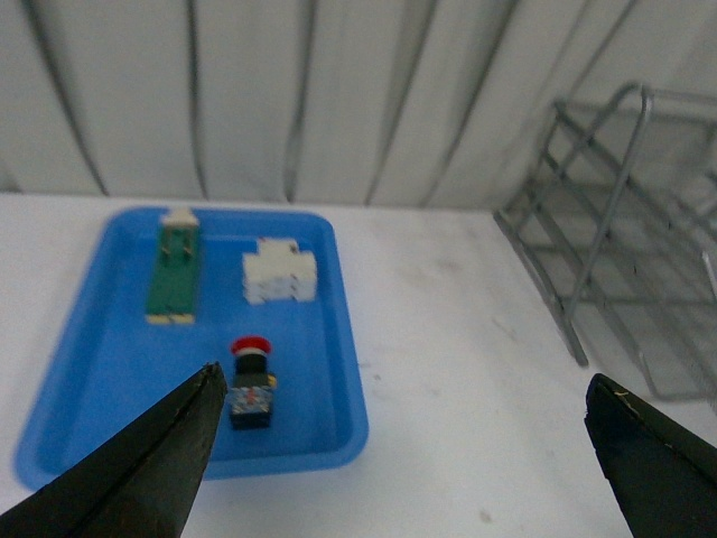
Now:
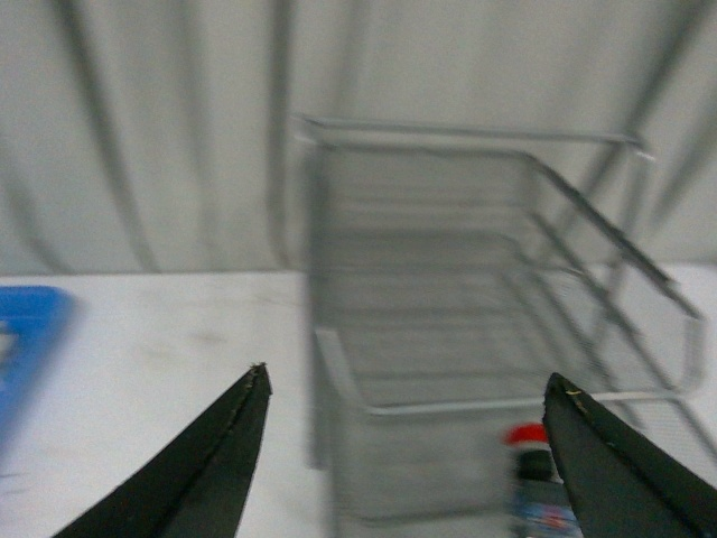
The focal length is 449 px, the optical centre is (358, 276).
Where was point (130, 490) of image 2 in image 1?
on the gripper
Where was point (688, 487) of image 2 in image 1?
on the gripper
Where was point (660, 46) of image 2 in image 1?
out of view
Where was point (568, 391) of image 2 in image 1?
on the gripper
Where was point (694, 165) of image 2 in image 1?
out of view
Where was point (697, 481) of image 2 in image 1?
on the gripper
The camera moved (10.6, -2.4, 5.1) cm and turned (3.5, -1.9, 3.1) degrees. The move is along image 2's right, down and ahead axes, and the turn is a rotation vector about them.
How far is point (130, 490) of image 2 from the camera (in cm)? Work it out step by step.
Same point in image 1: it moves with the camera, so can't triangulate
Depth by eye ≈ 6.5 cm
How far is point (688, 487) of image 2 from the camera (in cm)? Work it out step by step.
Same point in image 1: it moves with the camera, so can't triangulate
Depth by eye ≈ 6.8 cm
